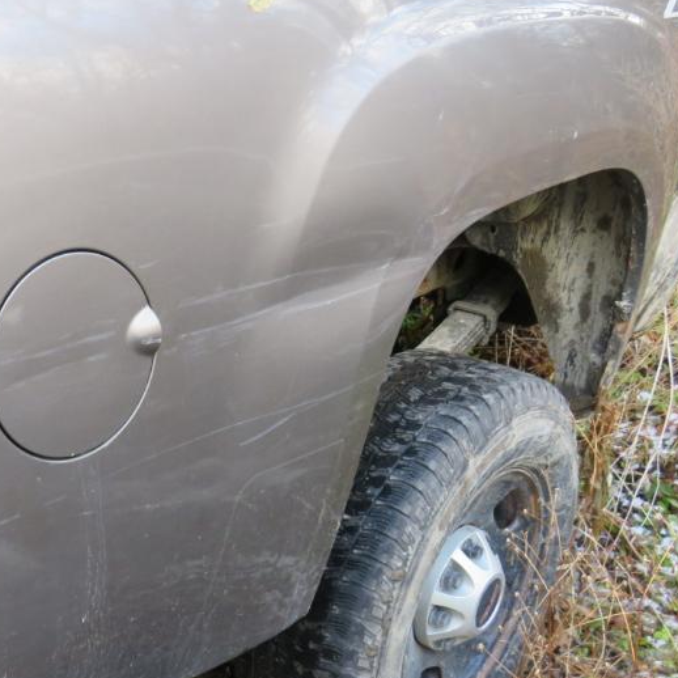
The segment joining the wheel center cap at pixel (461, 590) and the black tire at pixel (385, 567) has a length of 0.26 metres.
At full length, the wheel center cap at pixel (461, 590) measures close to 0.20 metres.
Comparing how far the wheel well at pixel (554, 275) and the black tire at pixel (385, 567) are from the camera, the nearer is the black tire.
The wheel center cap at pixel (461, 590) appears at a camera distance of 2.16 metres.
